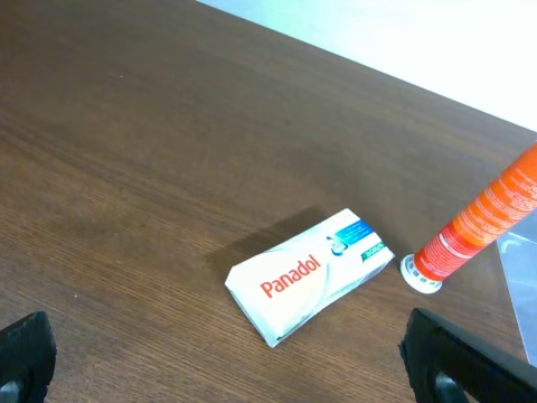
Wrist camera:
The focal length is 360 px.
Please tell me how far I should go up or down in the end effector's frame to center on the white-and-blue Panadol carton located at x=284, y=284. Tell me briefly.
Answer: You'd move 7.6cm down.
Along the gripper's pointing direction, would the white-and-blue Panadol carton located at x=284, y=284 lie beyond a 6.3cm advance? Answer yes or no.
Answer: yes
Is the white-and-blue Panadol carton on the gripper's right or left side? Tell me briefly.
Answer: That's right.
